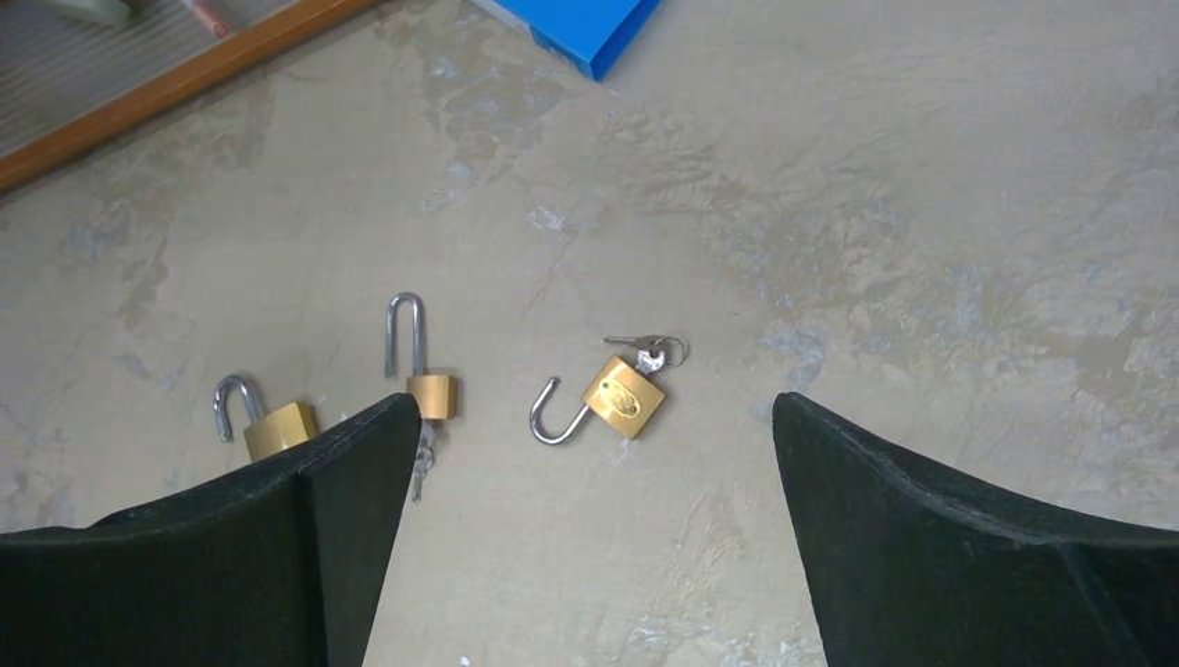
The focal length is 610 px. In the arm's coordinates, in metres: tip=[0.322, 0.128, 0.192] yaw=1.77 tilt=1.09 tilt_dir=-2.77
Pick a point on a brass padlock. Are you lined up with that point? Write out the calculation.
Brass padlock: at (624, 396)
Going straight down, the gripper lands at: (703, 424)
Offset right in the picture ≈ -0.040 m
Offset up in the picture ≈ 0.015 m
Picture right, in the arm's axes = (cos(yaw), sin(yaw)) = (cos(1.77), sin(1.77)) = (-0.198, 0.980)
Picture up, in the arm's axes = (-sin(yaw), cos(yaw)) = (-0.980, -0.198)
Move = offset right · picture right + offset up · picture up = -0.040 · (-0.198, 0.980) + 0.015 · (-0.980, -0.198) = (-0.007, -0.042) m
Goal = tip + move = (0.322, 0.128) + (-0.007, -0.042) = (0.315, 0.086) m
Distance to move = √((-0.007)² + (-0.042)²) = 0.043 m
Lined up (within 0.02 m)? 0.043 ≥ 0.02, so no
